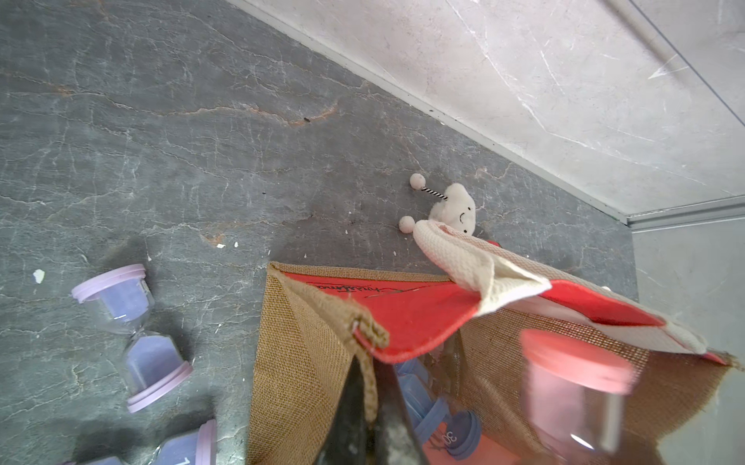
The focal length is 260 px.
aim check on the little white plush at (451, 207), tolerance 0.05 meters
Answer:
No.
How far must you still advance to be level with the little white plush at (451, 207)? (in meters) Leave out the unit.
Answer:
0.260
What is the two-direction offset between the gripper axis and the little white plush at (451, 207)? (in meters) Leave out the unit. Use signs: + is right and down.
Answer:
(0.108, 0.054)
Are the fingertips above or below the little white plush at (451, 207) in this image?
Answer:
Below.
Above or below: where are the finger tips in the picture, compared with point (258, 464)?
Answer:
Above.
